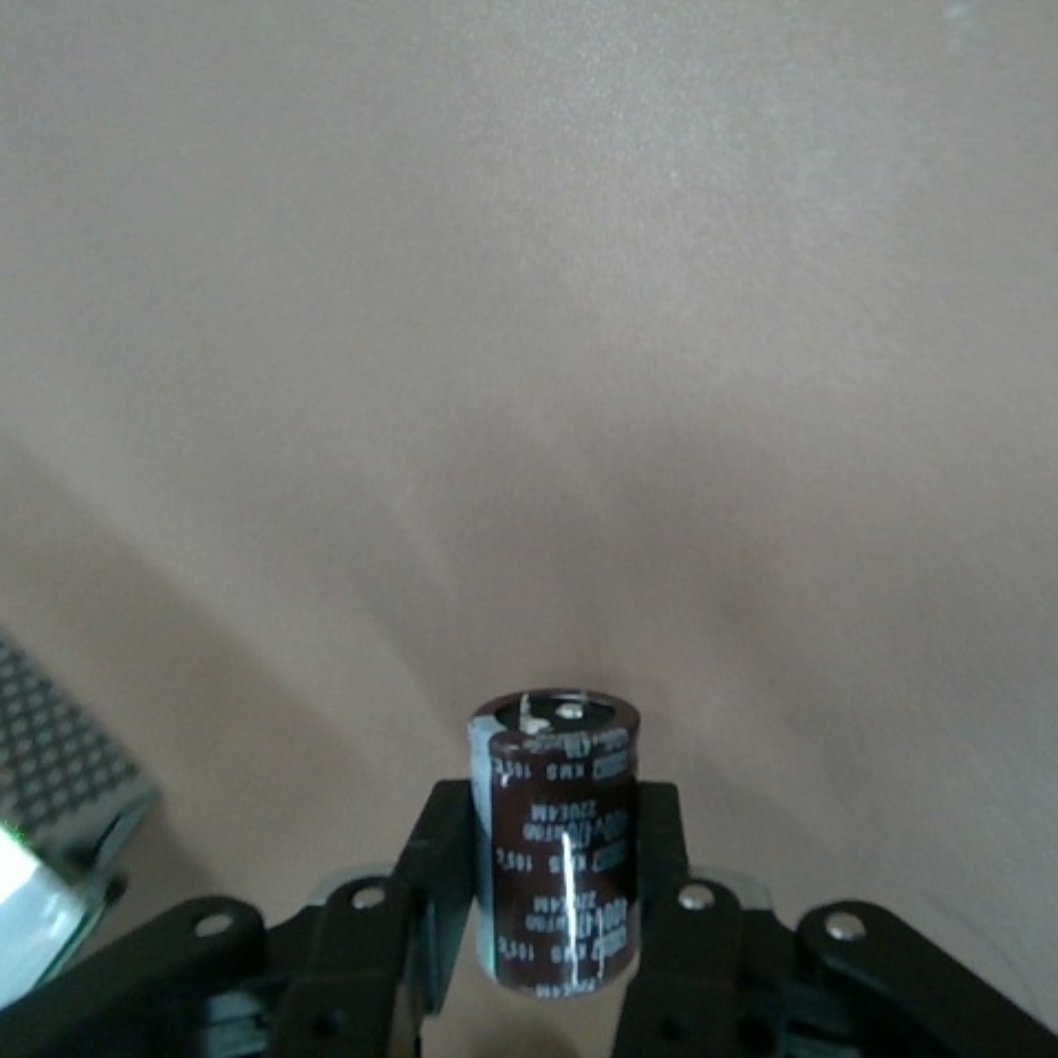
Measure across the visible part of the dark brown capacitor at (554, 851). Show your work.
Real span: about 5.2 cm
Opposite edges: (554, 691), (554, 997)
Span in pixels = 997 - 691 = 306 px
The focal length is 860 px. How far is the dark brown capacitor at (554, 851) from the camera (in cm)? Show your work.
Distance = focal length * real span / span in pixels = 860 * 5.2 / 306 = 14.6 cm
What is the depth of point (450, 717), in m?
0.197
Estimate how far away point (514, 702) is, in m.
0.157
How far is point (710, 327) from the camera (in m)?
0.172
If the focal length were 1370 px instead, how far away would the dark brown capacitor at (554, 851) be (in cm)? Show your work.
Distance = focal length * real span / span in pixels = 1370 * 5.2 / 306 = 23.3 cm
